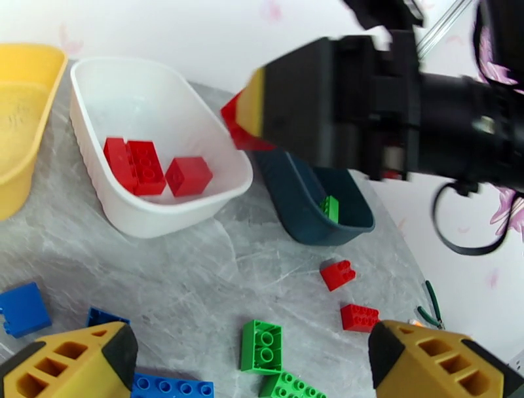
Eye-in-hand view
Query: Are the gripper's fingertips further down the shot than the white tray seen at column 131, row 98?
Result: yes
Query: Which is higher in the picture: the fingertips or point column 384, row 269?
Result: point column 384, row 269
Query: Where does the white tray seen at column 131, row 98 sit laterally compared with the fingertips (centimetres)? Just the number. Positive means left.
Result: 17.6
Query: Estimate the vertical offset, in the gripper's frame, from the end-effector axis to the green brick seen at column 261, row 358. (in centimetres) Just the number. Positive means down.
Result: 12.9
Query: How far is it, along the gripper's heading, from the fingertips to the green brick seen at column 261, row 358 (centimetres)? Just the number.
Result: 6.8
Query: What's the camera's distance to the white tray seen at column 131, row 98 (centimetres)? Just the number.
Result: 34.4
